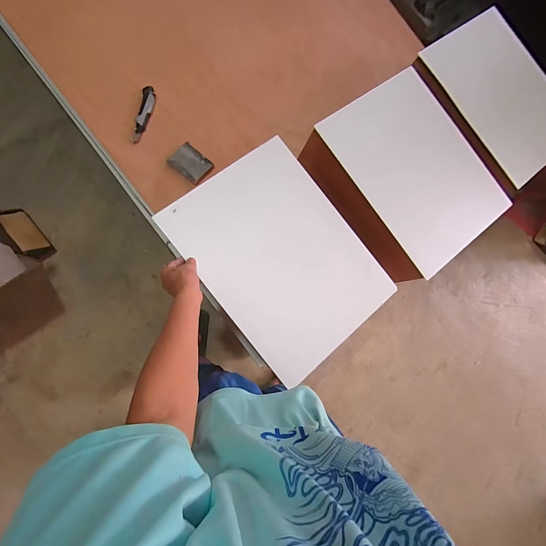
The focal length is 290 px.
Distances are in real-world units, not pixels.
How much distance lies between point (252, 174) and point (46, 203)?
0.955m

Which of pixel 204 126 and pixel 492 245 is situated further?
pixel 492 245

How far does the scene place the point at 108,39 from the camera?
85.9cm

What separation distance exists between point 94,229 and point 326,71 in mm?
1061

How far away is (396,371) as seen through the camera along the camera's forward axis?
4.664 ft

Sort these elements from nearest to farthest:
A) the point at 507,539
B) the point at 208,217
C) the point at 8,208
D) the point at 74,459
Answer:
the point at 74,459 < the point at 208,217 < the point at 8,208 < the point at 507,539

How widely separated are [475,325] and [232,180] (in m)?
1.500

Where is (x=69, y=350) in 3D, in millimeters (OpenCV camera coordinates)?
(-808, 310, 1168)

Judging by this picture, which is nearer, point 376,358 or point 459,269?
point 376,358

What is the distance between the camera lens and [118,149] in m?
0.822

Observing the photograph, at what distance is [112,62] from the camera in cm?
85.7

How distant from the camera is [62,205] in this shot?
3.800 ft

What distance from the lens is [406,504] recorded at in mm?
249

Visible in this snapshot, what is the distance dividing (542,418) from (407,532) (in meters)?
1.883

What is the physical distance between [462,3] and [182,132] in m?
1.579

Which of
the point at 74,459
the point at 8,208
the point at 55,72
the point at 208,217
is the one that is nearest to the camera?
the point at 74,459

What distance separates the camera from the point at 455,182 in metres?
0.818

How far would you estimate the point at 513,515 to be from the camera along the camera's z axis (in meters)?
1.365

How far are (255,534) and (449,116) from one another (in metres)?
1.013

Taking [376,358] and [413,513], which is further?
[376,358]

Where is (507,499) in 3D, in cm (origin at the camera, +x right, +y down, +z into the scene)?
(110.1, 106.6, 137.8)

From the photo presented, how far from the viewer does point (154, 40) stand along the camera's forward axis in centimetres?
90.1

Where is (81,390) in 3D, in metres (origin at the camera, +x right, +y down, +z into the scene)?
(-0.775, 0.474, 1.187)
